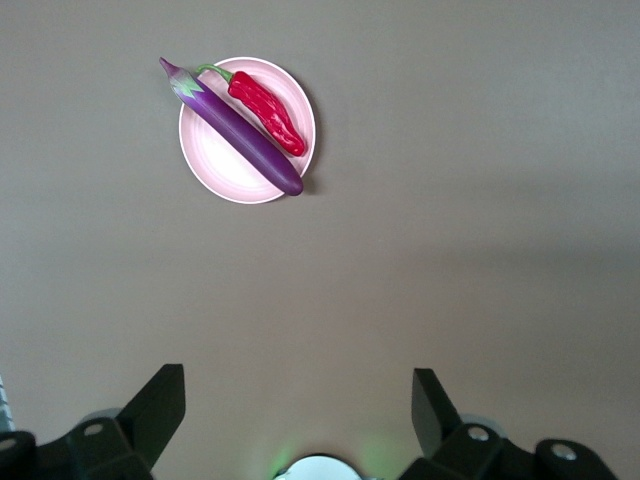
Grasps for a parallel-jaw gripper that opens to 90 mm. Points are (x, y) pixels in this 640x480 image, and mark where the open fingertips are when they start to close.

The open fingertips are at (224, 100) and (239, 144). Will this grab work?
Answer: No

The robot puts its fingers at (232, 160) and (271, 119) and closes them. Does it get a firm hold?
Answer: Yes

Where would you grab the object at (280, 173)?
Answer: [[223, 143], [249, 111]]

